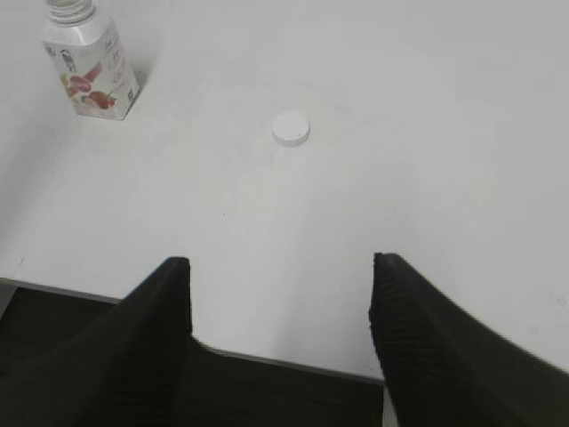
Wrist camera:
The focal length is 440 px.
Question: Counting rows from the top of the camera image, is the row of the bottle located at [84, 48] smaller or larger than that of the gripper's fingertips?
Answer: smaller

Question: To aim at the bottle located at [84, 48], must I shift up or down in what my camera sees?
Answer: up

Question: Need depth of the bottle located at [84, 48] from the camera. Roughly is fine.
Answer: 13 inches

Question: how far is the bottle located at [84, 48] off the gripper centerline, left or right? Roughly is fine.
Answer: left by 6 inches

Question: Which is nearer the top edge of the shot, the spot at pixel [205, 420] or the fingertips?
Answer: the fingertips

